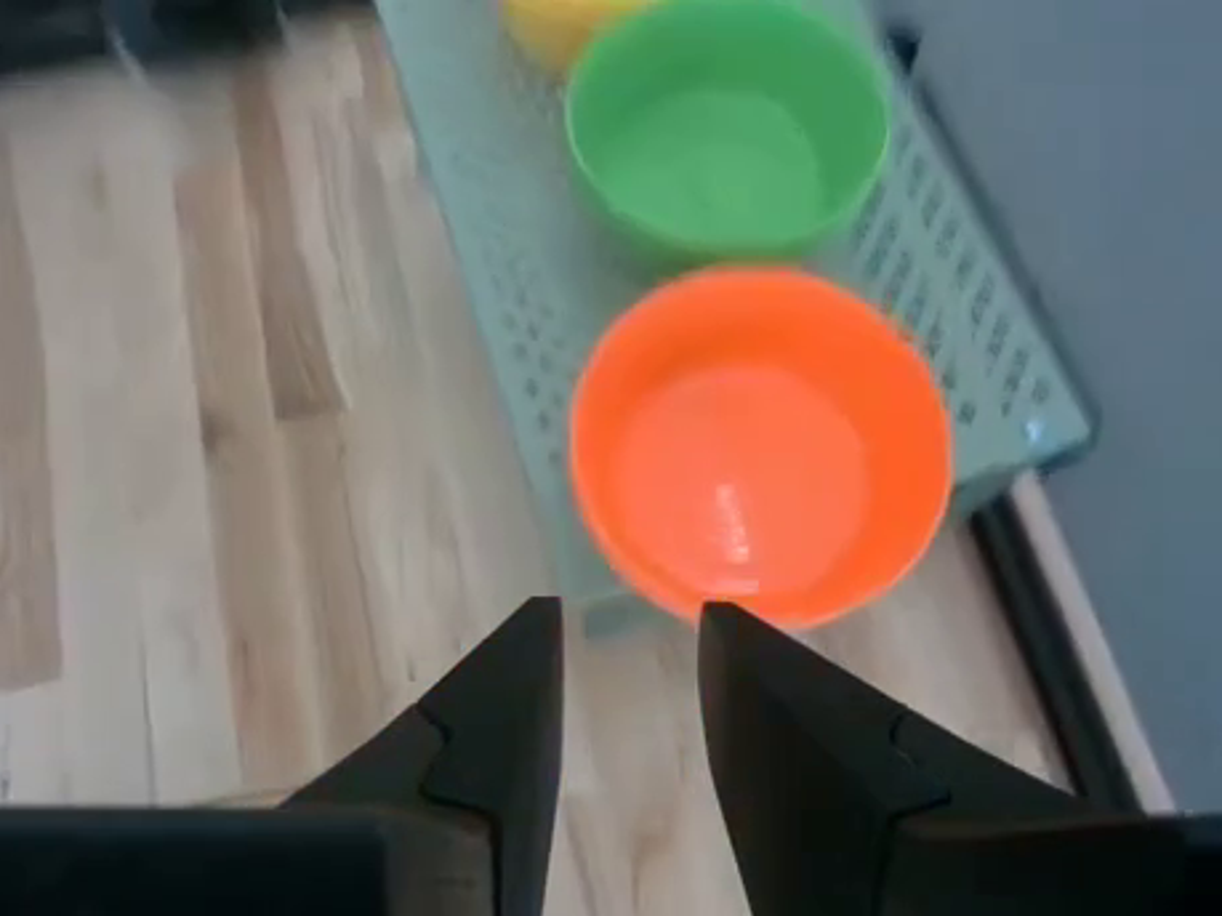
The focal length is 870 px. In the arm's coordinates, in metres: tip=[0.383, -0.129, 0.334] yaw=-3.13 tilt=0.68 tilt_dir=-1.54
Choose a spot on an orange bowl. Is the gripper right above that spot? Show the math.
Orange bowl: at (762, 464)
Going straight down, the gripper lands at: (591, 740)
Error right in the picture ≈ 0.056 m
Error up in the picture ≈ 0.082 m
Picture right, in the arm's axes = (cos(yaw), sin(yaw)) = (cos(-3.13), sin(-3.13)) = (-1.000, -0.012)
Picture up, in the arm's axes = (-sin(yaw), cos(yaw)) = (0.012, -1.000)
Move = error right × picture right + error up × picture up = 0.056 × (-1.000, -0.012) + 0.082 × (0.012, -1.000) = (-0.055, -0.083) m
Target = tip + move = (0.383, -0.129) + (-0.055, -0.083) = (0.328, -0.212) m
Distance to move = √((-0.055)² + (-0.083)²) = 0.100 m
Lined up (within 0.02 m)? 0.100 ≥ 0.02, so no
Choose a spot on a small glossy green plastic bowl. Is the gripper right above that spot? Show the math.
Small glossy green plastic bowl: at (725, 105)
Going straight down, the gripper lands at: (591, 740)
Error right in the picture ≈ 0.057 m
Error up in the picture ≈ 0.251 m
Picture right, in the arm's axes = (cos(yaw), sin(yaw)) = (cos(-3.13), sin(-3.13)) = (-1.000, -0.012)
Picture up, in the arm's axes = (-sin(yaw), cos(yaw)) = (0.012, -1.000)
Move = error right × picture right + error up × picture up = 0.057 × (-1.000, -0.012) + 0.251 × (0.012, -1.000) = (-0.054, -0.252) m
Target = tip + move = (0.383, -0.129) + (-0.054, -0.252) = (0.329, -0.381) m
Distance to move = √((-0.054)² + (-0.252)²) = 0.258 m
Lined up (within 0.02 m)? 0.258 ≥ 0.02, so no
